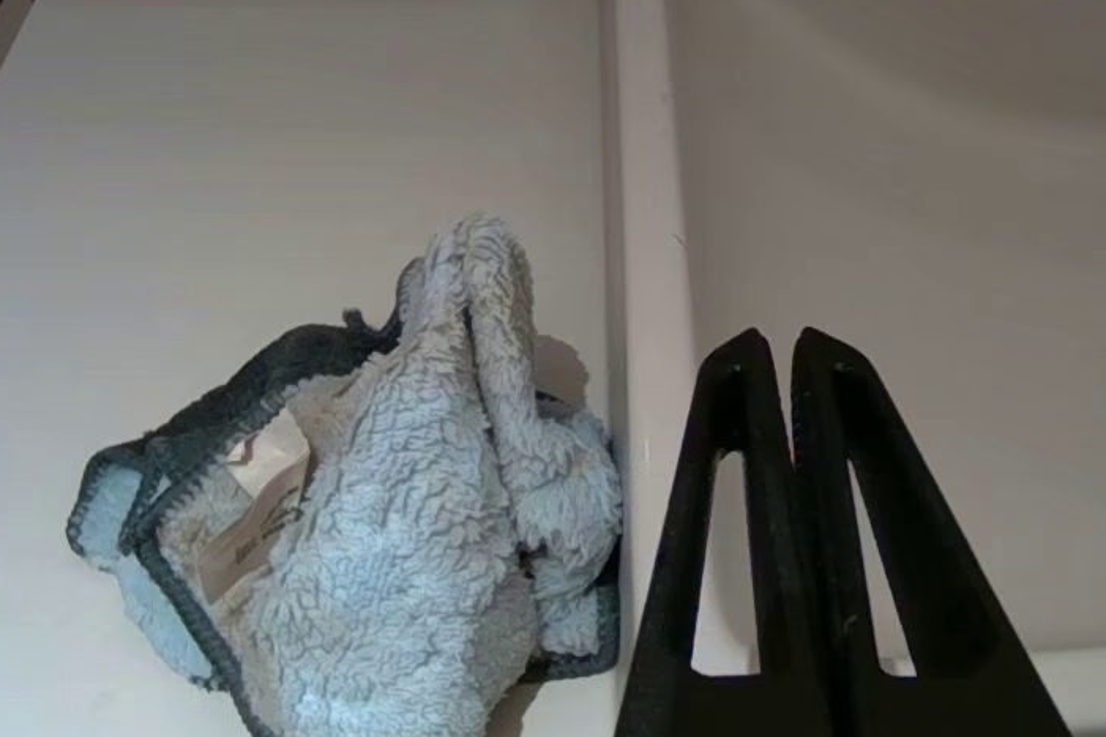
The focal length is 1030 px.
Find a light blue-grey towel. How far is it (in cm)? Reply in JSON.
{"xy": [357, 546], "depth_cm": 19.8}
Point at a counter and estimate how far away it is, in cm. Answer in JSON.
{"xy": [202, 114], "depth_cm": 37.0}
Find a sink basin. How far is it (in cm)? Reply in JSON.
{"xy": [1098, 349], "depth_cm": 36.5}
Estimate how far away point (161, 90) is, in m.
0.38
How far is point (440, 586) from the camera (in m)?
0.20
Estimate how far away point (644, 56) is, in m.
0.30
